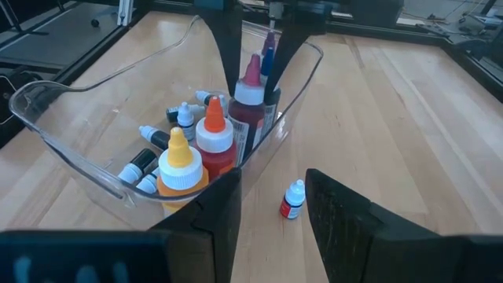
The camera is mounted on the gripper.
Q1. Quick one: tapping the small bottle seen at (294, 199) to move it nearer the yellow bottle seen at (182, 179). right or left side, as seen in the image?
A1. Right.

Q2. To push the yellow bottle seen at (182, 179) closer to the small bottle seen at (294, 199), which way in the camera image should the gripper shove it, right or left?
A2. Right.

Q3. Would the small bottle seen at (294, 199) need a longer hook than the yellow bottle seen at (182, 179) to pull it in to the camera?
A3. Yes.

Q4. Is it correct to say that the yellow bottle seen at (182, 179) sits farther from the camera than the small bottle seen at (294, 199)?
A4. No.

